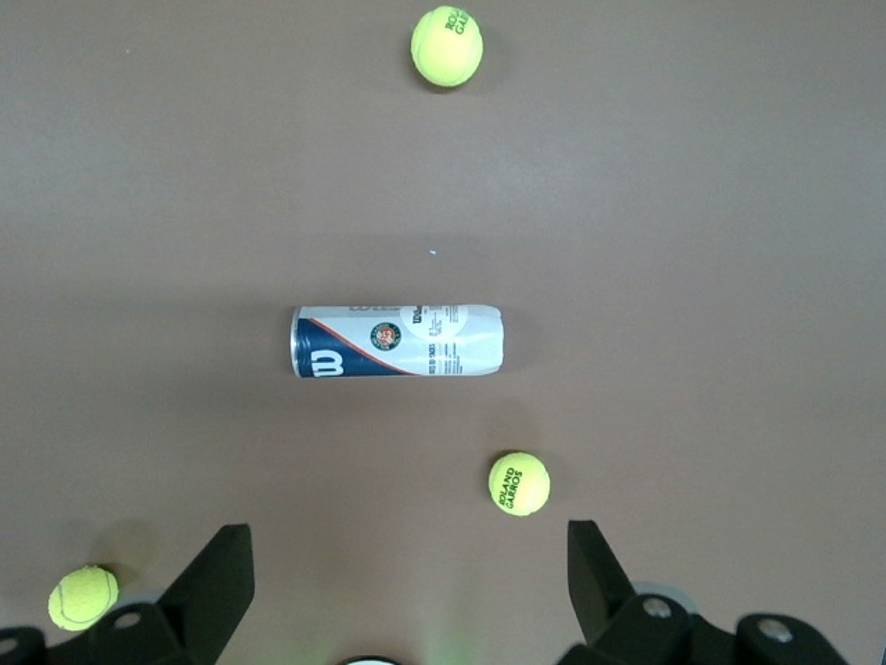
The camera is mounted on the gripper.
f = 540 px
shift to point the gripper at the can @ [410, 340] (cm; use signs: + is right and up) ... [-2.1, +1.2]
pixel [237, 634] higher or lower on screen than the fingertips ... lower
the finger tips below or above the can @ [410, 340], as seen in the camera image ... below
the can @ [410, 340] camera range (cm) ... 53.1
